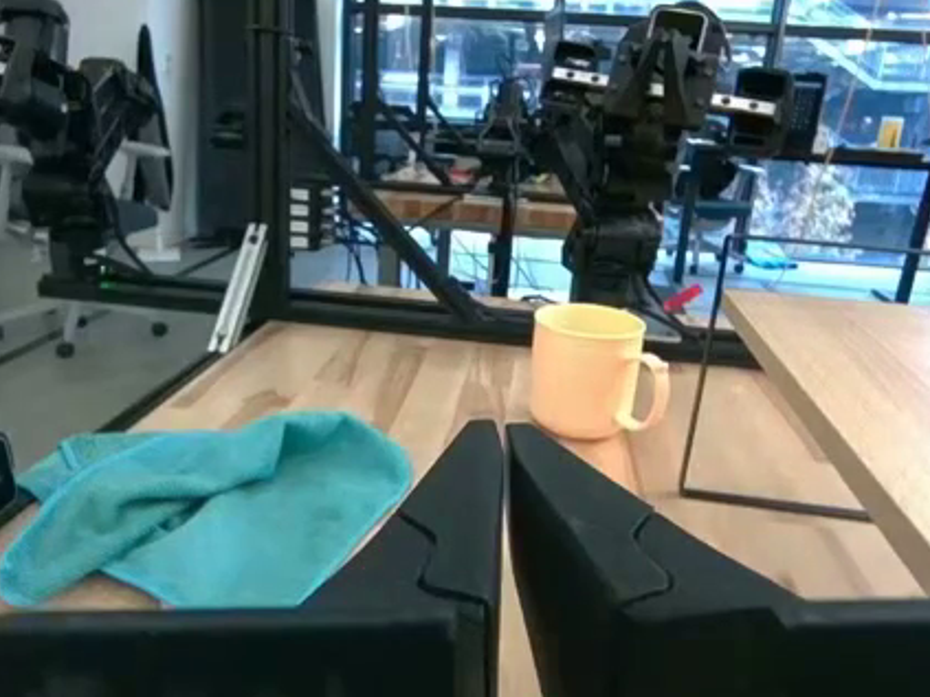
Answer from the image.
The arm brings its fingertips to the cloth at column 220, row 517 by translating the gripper 5.6 inches to the left, 7.5 inches down and 9.8 inches forward.
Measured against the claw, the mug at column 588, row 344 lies right.
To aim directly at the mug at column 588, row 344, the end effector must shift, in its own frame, down.
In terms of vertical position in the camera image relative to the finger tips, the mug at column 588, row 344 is further up.
